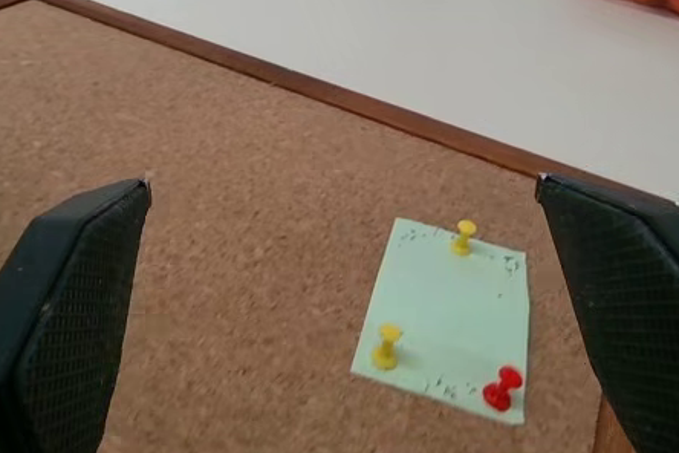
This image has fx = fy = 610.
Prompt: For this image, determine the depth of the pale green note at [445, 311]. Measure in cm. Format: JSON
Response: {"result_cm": 20.0}

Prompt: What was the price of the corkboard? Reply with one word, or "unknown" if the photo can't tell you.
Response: Unknown

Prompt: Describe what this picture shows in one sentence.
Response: Two dark gripper fingers are open over a wood-framed corkboard, where a pale green piece of paper is held by two yellow push pins and one red one.

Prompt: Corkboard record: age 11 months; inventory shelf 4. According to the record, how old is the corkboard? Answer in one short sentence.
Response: The corkboard is 11 months old.

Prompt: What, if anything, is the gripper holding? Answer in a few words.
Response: Nothing, it's empty

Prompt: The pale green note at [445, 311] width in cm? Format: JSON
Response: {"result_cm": 5.2}

